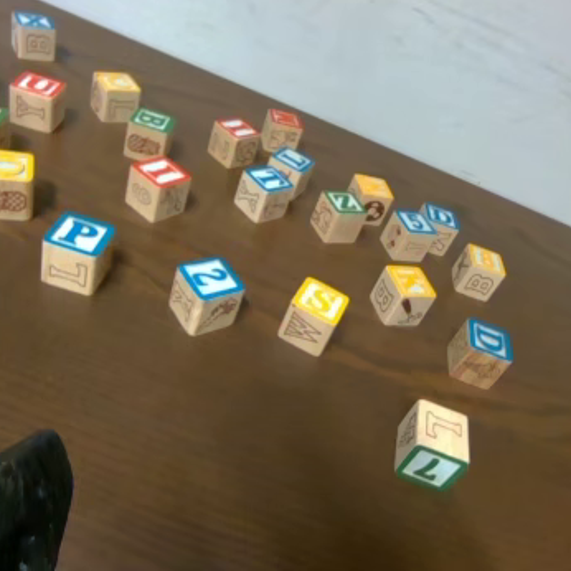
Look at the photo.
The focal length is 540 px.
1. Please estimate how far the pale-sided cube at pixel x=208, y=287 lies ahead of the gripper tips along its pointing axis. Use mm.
194
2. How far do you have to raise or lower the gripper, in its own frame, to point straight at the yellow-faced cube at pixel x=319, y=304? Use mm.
down: 79
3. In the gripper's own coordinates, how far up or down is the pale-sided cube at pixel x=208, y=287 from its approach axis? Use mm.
down: 60
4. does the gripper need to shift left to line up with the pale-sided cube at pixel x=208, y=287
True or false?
True.
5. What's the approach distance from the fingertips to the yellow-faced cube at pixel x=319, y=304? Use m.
0.21
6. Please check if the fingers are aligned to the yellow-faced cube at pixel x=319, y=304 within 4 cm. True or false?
False.
